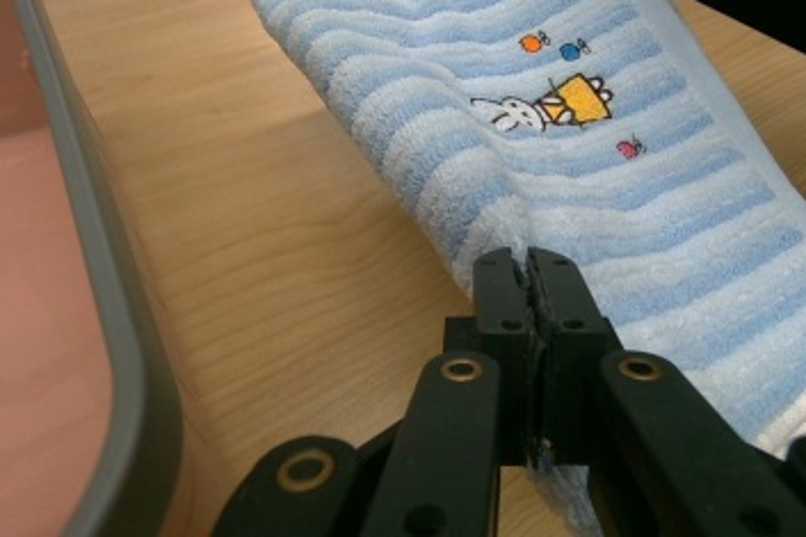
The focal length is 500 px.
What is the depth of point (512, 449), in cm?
8.3
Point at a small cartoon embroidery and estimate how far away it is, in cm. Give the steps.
Location: (574, 106)
Edge pixels: (492, 120), (610, 92)
Apparent span = sqrt((610 - 492)**2 + (120 - 92)**2) = 121 px
Physical span ~ 4.9 cm
Distance = focal length * physical span / apparent span = 500 * 4.9 / 121 = 20.2 cm
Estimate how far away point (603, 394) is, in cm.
7.0
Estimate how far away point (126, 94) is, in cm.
27.0
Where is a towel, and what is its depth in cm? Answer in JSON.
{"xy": [533, 103], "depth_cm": 19.3}
